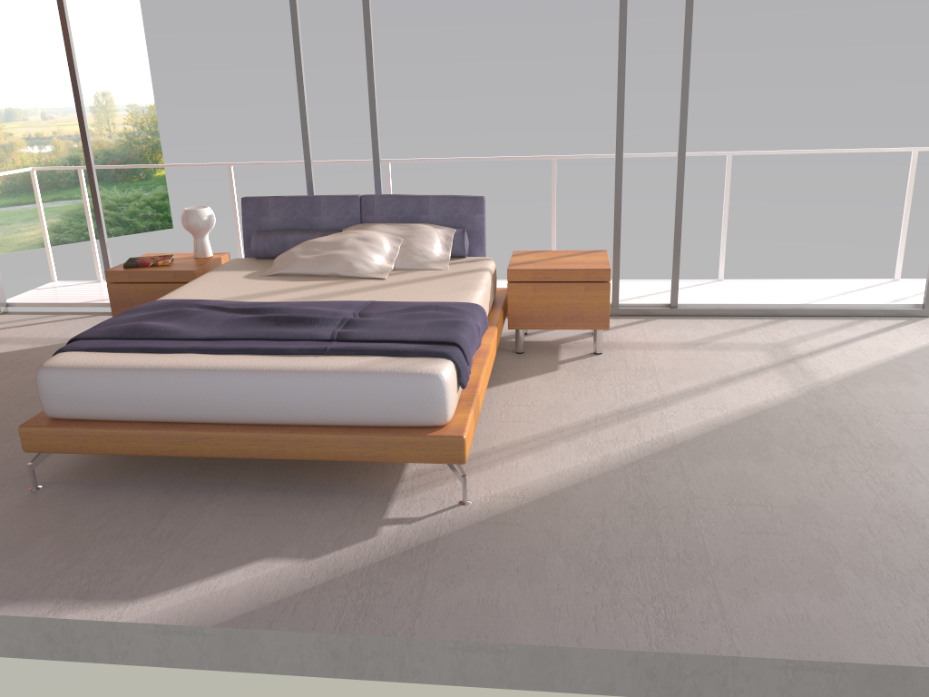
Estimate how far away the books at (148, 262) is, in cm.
543.8
